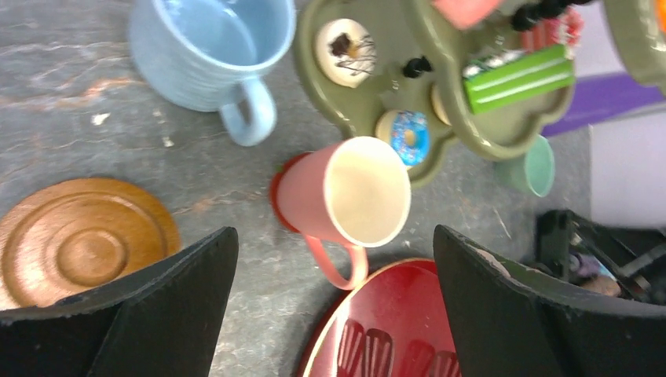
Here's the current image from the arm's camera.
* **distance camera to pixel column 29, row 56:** 0.23 m.
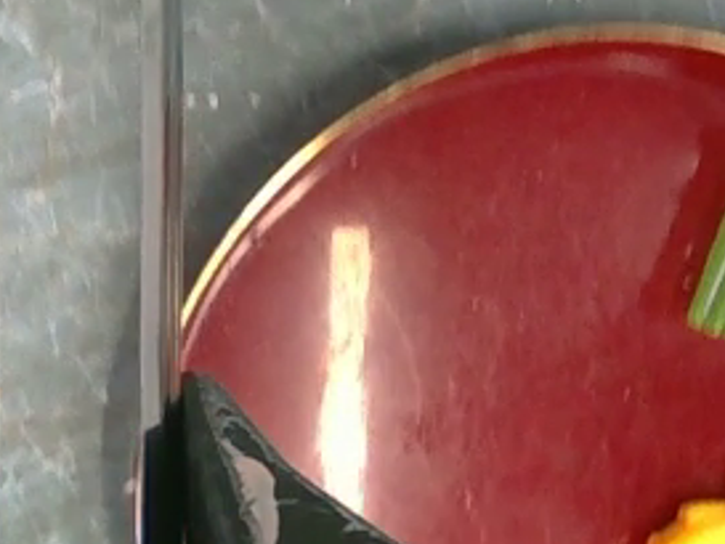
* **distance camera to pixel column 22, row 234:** 0.36 m.
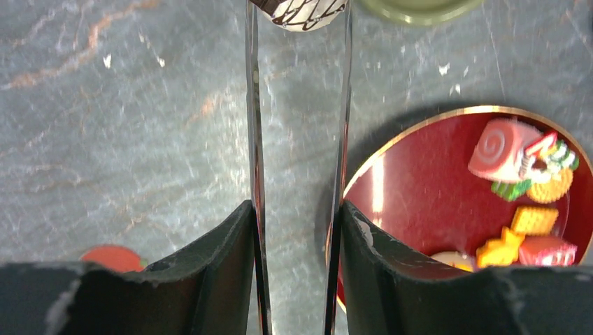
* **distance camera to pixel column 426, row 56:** 0.29 m.
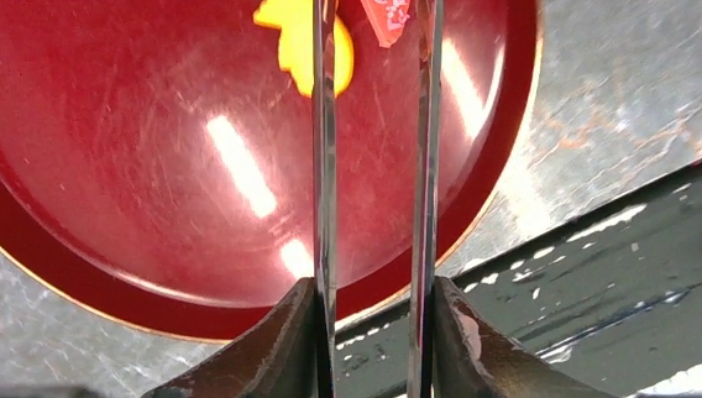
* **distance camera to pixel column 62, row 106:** 0.28 m.
